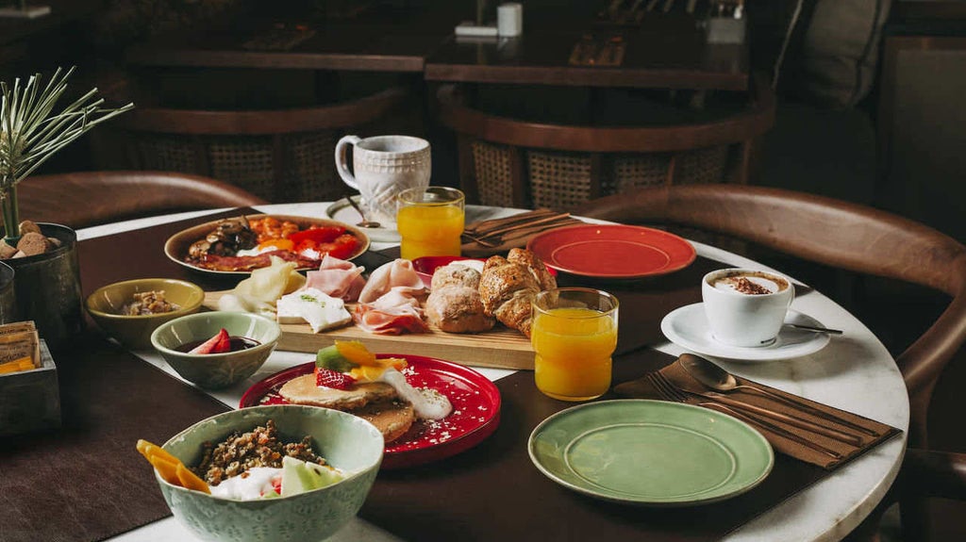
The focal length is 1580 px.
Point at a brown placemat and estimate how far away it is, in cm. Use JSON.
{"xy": [545, 504], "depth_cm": 124.5}
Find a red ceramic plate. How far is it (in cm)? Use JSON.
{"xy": [423, 433], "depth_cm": 135.1}
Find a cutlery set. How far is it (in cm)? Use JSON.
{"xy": [758, 412], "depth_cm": 138.2}
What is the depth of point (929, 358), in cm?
162.2
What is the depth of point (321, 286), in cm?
161.7
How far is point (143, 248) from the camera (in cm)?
184.1
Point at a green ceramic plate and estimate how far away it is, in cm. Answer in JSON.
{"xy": [650, 453], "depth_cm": 131.6}
